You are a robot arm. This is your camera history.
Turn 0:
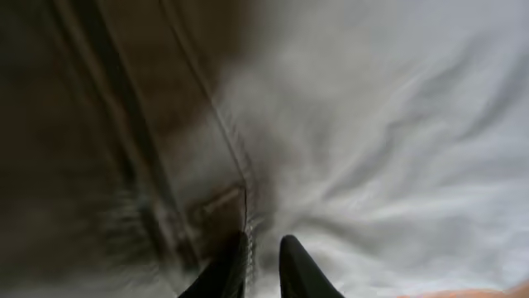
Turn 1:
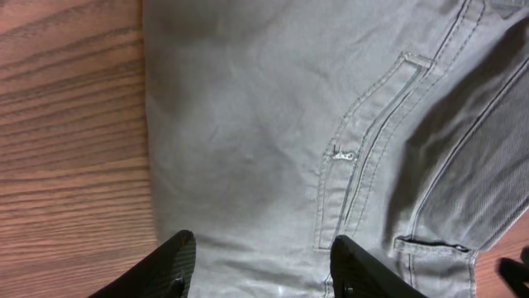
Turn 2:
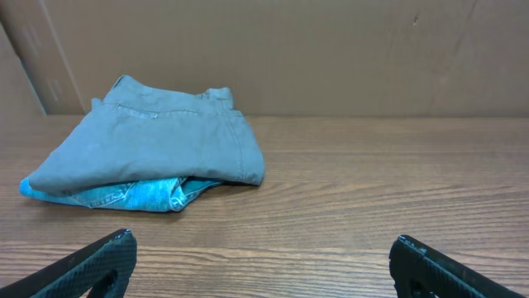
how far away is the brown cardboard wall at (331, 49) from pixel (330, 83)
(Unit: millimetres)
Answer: 70 mm
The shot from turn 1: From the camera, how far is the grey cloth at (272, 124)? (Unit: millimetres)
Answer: 187 mm
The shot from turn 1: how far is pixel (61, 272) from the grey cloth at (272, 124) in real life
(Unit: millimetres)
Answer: 197 mm
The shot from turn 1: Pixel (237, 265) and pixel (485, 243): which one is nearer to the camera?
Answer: pixel (237, 265)
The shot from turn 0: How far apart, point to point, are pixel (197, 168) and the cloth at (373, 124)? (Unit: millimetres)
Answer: 72 mm
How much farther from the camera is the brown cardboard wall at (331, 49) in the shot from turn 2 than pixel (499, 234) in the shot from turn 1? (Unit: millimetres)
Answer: 245 mm
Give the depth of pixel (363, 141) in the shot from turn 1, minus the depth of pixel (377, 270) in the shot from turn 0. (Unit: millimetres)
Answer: 65 mm
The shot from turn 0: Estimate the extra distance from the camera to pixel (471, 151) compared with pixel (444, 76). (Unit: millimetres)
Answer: 23 mm
